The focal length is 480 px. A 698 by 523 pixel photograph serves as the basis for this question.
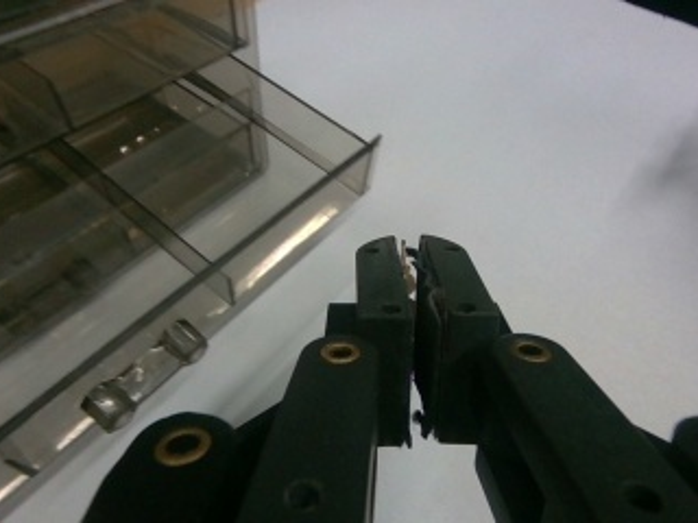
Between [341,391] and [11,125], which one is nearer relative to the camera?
[341,391]

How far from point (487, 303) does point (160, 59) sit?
0.146m

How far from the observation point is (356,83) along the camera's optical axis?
30.9 centimetres

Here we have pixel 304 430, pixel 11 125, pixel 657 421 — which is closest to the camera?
pixel 304 430

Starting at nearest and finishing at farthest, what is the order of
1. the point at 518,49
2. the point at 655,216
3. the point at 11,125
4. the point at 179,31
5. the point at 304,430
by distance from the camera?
the point at 304,430 < the point at 11,125 < the point at 179,31 < the point at 655,216 < the point at 518,49

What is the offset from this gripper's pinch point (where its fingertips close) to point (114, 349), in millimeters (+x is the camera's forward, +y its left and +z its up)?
(10, 73, -15)

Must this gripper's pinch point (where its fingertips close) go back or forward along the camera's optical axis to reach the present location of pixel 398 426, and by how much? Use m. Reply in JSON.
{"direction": "back", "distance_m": 0.033}

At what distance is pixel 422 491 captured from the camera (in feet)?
0.544

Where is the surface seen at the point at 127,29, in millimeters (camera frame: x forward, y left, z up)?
(151, 70, 74)

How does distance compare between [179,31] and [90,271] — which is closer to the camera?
[179,31]

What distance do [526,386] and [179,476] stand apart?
0.046 meters

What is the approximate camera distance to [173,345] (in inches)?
5.36

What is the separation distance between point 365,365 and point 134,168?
147 mm

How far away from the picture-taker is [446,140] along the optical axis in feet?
0.926

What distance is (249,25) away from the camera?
0.189 meters

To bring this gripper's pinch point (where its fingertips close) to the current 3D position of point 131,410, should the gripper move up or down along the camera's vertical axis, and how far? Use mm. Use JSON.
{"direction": "down", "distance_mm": 32}

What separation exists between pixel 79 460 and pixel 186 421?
132mm

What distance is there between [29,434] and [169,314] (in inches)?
1.66

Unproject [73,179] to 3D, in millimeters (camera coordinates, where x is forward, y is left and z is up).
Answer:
(163, 94, 28)

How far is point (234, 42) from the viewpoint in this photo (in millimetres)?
188

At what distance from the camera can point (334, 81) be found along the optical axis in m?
0.309

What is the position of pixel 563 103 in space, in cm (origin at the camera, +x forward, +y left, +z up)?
(31.7, -14.6, 10.8)

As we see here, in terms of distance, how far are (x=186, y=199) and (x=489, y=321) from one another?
170mm

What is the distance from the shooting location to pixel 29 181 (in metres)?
0.151

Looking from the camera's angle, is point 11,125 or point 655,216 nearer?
point 11,125

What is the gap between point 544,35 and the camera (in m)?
0.371

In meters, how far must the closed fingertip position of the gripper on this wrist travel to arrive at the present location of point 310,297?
0.101
